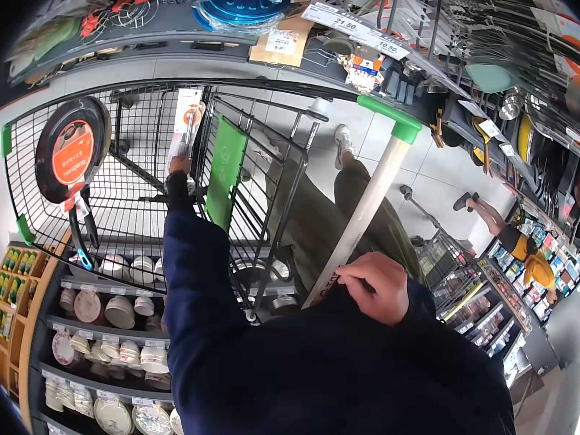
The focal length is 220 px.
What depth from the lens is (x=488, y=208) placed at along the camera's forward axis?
6.446ft

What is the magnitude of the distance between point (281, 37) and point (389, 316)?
3.171 ft

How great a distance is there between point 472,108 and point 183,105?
30.49 inches

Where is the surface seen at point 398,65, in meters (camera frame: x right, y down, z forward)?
(0.538, -0.792, 0.852)

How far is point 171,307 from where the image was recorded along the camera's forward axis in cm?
26.5

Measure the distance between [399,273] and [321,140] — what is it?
111.4cm

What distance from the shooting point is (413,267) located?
20.41 inches

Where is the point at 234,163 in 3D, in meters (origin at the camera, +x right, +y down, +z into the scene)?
(-0.112, -0.109, 0.435)

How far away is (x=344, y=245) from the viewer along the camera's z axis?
31.9 cm

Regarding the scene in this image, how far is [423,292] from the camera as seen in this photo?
442 mm

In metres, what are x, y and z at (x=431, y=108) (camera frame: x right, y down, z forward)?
(0.838, -0.678, 1.040)

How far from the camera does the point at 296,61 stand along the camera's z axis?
0.757 meters

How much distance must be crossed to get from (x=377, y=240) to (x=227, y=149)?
1.441ft

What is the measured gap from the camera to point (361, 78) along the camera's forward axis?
85.5 cm

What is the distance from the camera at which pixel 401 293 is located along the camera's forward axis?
237 mm

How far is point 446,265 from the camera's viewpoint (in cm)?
126.2

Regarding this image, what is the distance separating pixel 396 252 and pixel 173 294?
1.735 feet
